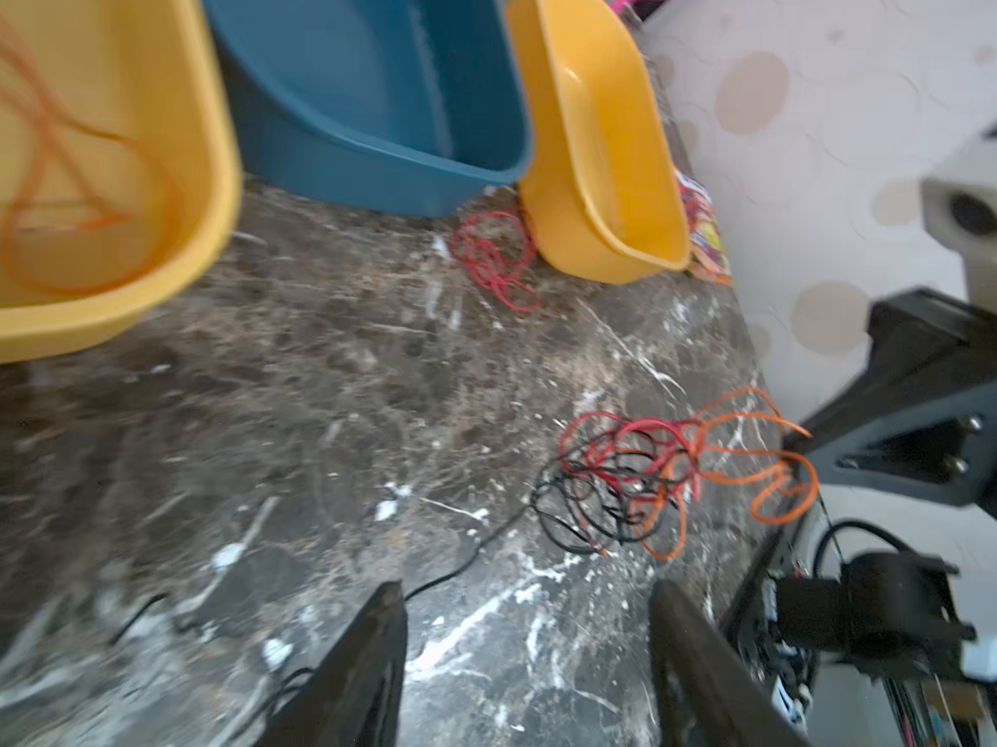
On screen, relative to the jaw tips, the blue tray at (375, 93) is higher.
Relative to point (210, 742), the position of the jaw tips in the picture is higher.
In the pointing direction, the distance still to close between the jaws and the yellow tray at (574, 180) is 0.240 meters.
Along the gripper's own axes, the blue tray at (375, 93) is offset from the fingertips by 0.088 meters left, 0.103 meters up and 0.243 meters forward.
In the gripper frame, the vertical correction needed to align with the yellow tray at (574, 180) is 0.057 meters up.
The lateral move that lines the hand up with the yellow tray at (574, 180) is 0.034 meters right.
